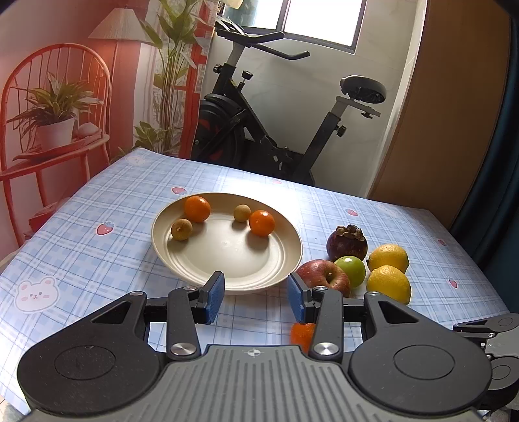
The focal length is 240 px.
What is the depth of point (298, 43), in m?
1.062
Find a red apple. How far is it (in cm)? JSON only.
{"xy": [318, 271], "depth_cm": 23.7}
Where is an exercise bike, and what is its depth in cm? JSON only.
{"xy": [220, 142], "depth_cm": 121.3}
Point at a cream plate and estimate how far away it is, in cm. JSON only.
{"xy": [253, 263], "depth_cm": 30.5}
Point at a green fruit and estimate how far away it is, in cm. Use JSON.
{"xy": [352, 266], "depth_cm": 28.0}
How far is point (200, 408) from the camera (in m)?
0.040
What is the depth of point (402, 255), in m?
0.299
